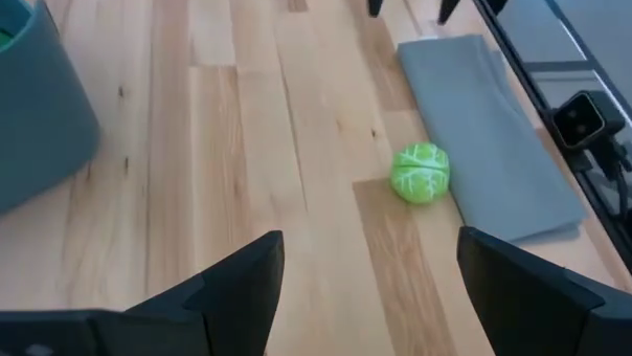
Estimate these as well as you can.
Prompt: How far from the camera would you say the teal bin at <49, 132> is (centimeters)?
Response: approx. 21.7 cm

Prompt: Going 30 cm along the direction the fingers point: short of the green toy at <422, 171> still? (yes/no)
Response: no

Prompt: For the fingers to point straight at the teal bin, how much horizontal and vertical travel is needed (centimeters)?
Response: 19.7 cm left, then 1.3 cm up

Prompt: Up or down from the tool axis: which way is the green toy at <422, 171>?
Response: down

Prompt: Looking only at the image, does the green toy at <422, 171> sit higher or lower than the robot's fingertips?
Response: higher

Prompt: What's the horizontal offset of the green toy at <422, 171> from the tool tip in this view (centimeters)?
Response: 5.7 cm right

